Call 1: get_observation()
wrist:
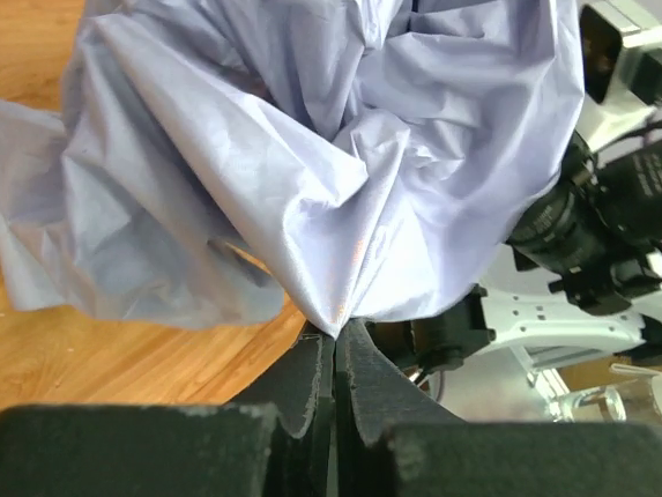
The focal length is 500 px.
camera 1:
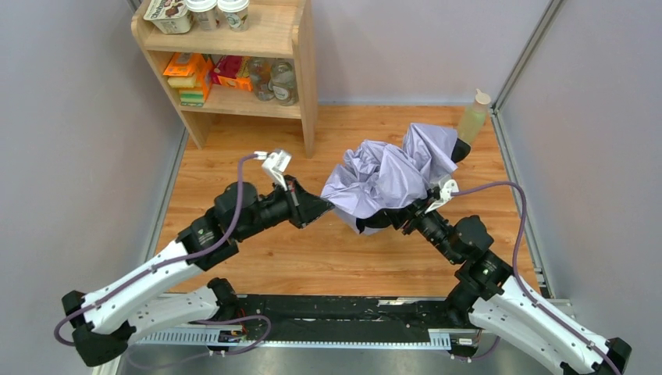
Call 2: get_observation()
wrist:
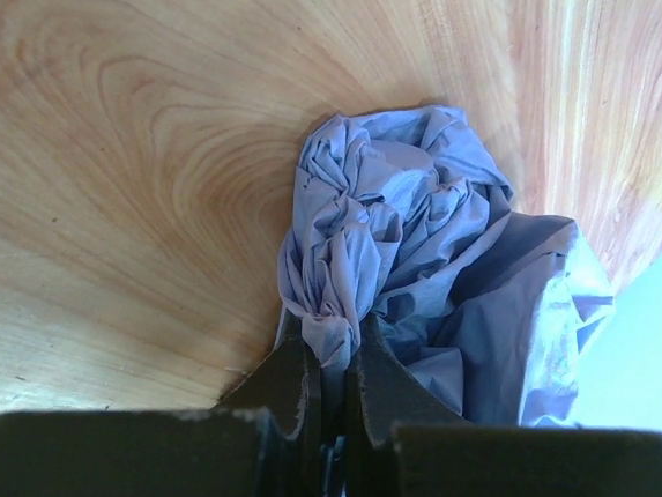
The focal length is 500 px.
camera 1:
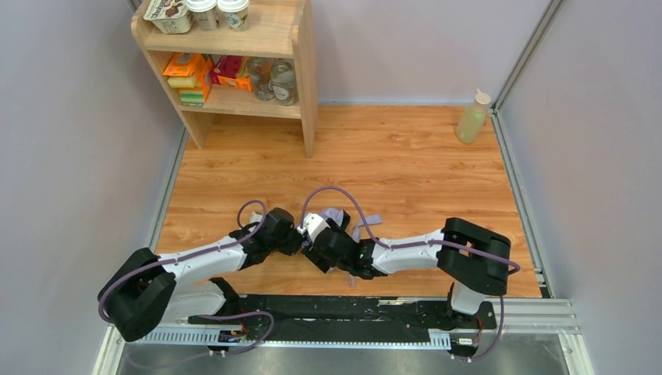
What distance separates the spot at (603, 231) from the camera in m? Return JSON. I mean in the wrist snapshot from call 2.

{"answer_m": 0.391}

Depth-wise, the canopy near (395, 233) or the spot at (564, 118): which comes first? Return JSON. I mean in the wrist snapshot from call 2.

{"answer": "canopy near (395, 233)"}

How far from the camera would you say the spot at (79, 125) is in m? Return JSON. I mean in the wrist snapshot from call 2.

{"answer_m": 0.089}

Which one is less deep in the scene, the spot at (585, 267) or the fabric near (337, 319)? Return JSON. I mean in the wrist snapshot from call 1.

{"answer": "fabric near (337, 319)"}

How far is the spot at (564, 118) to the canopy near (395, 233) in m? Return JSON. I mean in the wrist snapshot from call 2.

{"answer_m": 0.123}

